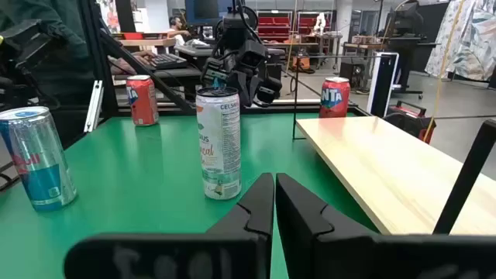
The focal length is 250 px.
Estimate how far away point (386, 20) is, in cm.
443.8
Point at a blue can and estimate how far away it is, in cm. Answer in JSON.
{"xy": [29, 135], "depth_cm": 31.4}
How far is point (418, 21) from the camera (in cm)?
445.4
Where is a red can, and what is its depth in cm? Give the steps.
Location: (140, 87)
Endpoints: (138, 75), (146, 125)
Size in the image = sqrt((146 - 138)^2 + (125 - 75)^2) = 51 px
Actual size: about 13.4 cm
Depth = focal length * actual size / size in the image = 250 * 13.4 / 51 = 65.7 cm
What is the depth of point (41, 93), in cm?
73.2
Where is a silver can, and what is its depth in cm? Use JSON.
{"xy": [218, 100], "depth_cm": 30.8}
